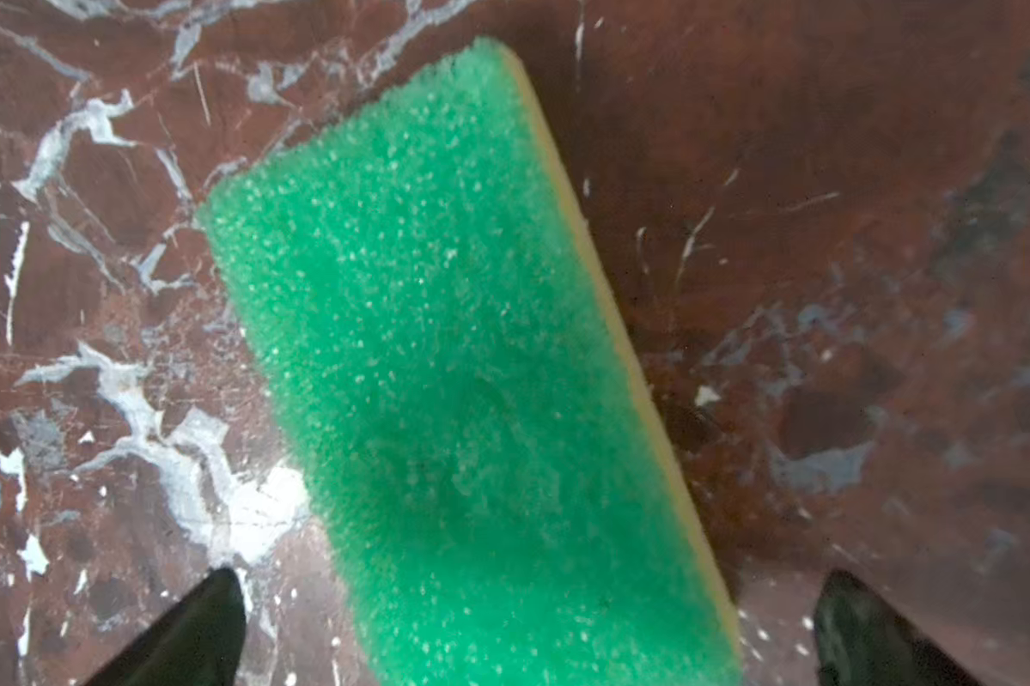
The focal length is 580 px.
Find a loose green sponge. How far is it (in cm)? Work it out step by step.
Location: (460, 390)
Edges: (306, 484), (636, 357)
Size in pixels = sqrt((636 - 306)^2 + (484 - 357)^2) = 354 px
Actual size ≈ 6.9 cm
Depth = focal length * actual size / size in pixels = 580 * 6.9 / 354 = 11.3 cm
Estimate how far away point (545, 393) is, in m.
0.104
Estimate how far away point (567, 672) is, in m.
0.105
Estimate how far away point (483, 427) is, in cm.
10.6
